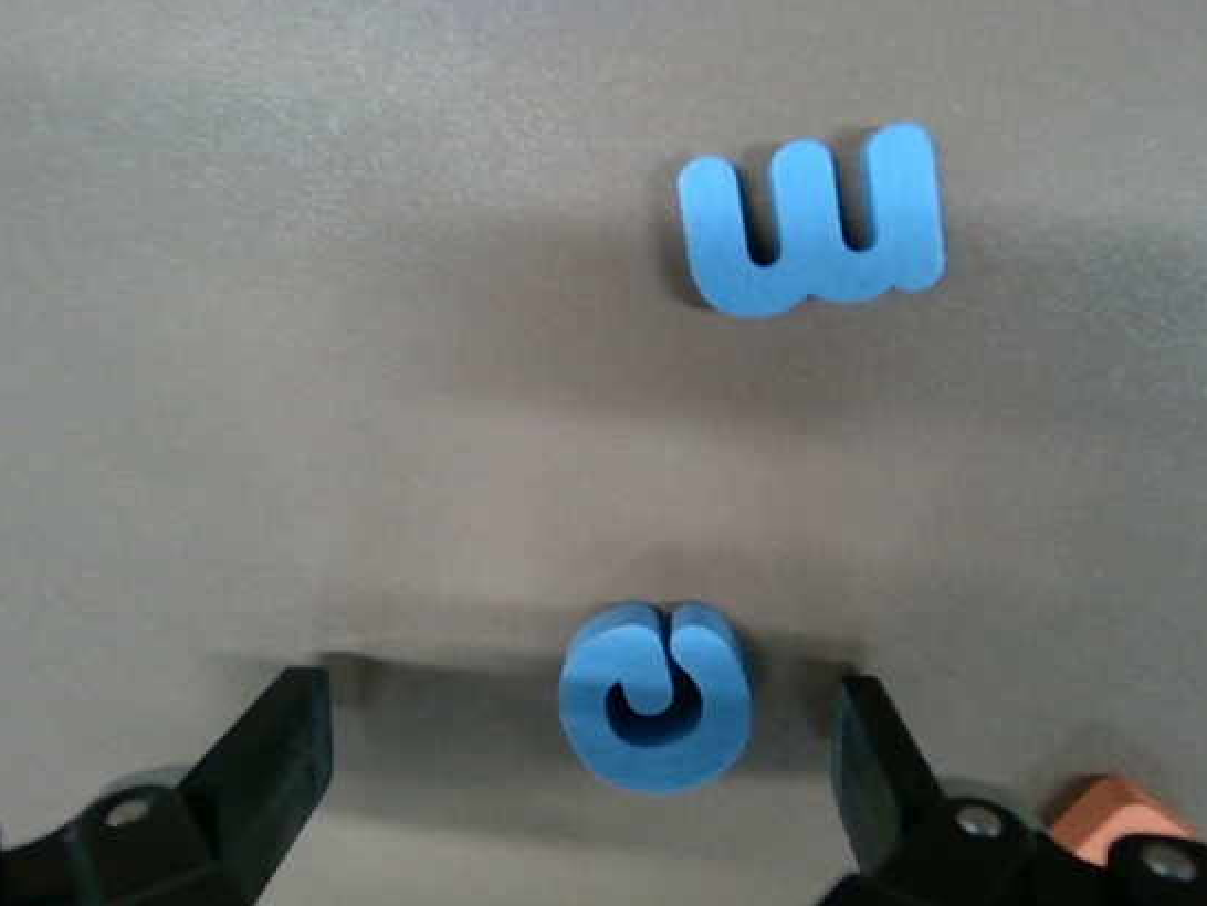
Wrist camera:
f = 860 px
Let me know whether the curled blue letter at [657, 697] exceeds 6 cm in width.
Nope
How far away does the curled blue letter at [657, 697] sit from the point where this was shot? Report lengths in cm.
14.0 cm
